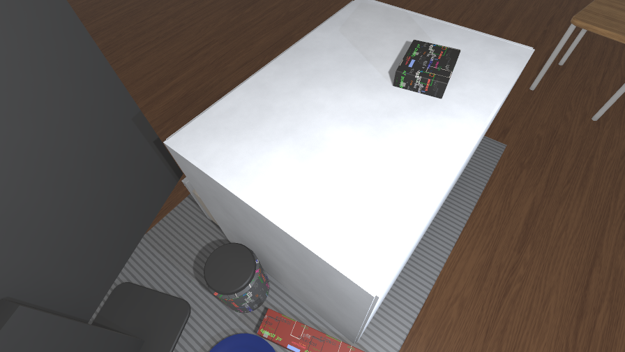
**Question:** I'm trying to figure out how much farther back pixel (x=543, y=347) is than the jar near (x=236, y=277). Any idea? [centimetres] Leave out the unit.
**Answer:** 69.1

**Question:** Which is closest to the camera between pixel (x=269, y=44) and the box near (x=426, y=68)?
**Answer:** box near (x=426, y=68)

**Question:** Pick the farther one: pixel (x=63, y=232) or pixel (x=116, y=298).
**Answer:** pixel (x=116, y=298)

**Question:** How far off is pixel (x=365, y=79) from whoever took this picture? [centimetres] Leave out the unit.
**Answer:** 45.6

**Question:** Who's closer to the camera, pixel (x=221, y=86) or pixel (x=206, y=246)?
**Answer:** pixel (x=206, y=246)

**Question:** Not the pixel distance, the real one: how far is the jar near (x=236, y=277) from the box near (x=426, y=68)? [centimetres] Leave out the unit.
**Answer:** 41.6

